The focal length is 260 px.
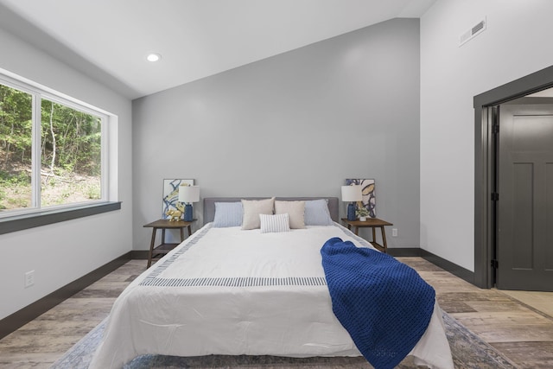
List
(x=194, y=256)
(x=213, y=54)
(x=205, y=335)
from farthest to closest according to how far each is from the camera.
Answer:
(x=213, y=54) > (x=194, y=256) > (x=205, y=335)

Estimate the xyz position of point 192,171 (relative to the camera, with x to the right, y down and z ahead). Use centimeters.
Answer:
(-127, -20, 393)

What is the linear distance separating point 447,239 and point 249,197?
2726 mm

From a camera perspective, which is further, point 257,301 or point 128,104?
point 128,104

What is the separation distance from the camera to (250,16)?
9.35 ft

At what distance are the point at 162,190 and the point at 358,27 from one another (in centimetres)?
381

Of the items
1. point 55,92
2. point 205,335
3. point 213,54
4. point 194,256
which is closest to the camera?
point 205,335

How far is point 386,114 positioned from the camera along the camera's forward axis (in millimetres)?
3932

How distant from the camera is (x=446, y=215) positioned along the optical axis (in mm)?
3387

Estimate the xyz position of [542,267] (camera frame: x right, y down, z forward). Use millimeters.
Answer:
(2775, 866, 2715)

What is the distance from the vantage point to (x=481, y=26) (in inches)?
109

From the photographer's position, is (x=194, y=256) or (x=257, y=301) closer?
(x=257, y=301)

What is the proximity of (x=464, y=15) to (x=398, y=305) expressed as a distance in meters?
3.39

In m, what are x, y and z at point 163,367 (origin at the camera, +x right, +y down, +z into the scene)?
(-0.72, 1.17, 1.66)

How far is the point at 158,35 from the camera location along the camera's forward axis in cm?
269

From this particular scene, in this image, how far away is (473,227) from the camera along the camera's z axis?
2934 millimetres

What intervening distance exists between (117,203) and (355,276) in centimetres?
327

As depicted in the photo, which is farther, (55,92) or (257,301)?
(55,92)

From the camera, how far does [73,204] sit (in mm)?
3023

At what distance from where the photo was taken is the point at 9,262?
2.07m

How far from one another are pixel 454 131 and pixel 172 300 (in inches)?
140

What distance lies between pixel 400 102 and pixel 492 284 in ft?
8.60

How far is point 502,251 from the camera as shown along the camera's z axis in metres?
2.77
